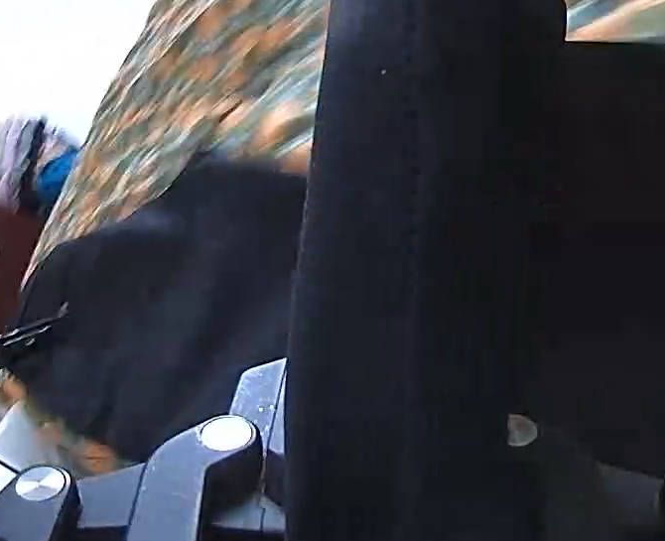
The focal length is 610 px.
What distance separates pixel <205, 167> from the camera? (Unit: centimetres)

45.8

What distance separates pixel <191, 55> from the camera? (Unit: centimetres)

70.4

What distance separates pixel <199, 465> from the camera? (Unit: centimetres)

7.8

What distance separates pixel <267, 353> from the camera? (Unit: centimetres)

34.7

